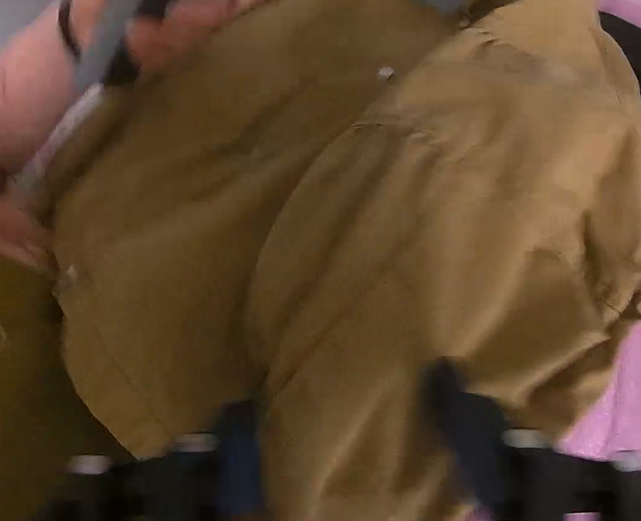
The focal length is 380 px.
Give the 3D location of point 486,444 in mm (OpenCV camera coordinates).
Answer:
(39, 44, 76)

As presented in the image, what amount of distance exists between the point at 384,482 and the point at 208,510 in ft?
0.191

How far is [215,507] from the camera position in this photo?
69mm

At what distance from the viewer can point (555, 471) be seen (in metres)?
0.061

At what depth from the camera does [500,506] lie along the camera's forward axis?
2.31 inches

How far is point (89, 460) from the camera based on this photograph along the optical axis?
7.2cm

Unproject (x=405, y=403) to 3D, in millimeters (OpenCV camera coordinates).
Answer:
(26, 45, 110)

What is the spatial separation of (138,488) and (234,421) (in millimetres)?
36

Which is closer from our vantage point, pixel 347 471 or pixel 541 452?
pixel 541 452

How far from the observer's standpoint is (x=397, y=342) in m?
0.117

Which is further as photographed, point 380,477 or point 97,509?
point 380,477

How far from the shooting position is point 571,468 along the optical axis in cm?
6.1

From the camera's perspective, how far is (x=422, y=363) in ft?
0.376

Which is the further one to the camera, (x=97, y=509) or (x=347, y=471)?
(x=347, y=471)

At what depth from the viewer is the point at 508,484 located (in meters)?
0.064

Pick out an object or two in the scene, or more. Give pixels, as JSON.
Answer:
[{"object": "jacket", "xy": [389, 216]}]

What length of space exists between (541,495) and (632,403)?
0.123 meters
